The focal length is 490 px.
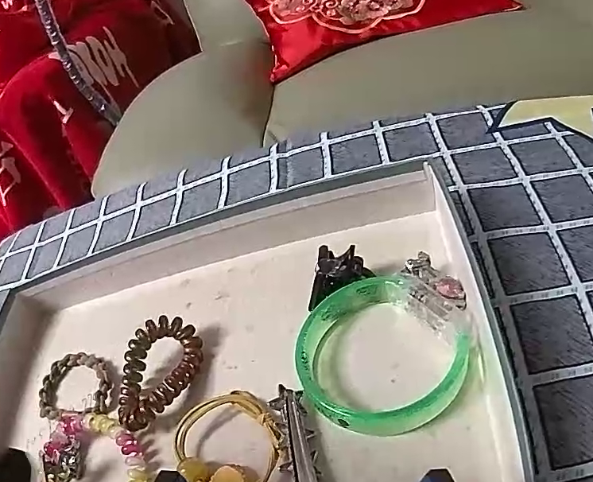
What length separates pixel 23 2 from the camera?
113.8 centimetres

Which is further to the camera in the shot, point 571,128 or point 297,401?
point 571,128

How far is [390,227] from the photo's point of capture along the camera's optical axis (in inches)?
10.50

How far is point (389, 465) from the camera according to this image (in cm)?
17.1

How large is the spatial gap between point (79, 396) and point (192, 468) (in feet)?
0.345

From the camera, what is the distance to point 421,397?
188 millimetres

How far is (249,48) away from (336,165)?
0.695 meters

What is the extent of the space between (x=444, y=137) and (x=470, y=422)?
20.8cm

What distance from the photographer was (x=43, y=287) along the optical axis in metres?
0.304

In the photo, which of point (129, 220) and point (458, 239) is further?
point (129, 220)

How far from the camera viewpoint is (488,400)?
0.578 ft

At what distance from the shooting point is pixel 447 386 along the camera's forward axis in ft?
0.567

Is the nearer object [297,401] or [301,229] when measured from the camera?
[297,401]

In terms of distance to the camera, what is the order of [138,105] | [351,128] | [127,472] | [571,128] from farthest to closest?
[138,105], [351,128], [571,128], [127,472]

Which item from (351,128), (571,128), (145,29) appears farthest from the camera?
(145,29)

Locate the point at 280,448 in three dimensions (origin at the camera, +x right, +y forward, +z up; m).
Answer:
(-0.007, 0.183, -0.083)

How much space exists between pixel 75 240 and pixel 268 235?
206 mm

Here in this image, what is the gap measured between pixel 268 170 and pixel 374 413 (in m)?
0.219

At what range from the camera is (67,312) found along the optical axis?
31.2cm

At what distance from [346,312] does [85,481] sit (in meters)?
0.156

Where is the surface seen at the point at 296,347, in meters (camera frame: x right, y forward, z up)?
(0.000, 0.208, -0.046)

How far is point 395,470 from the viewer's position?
0.169 m

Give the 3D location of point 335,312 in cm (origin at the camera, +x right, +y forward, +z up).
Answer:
(1.8, 22.3, -3.3)
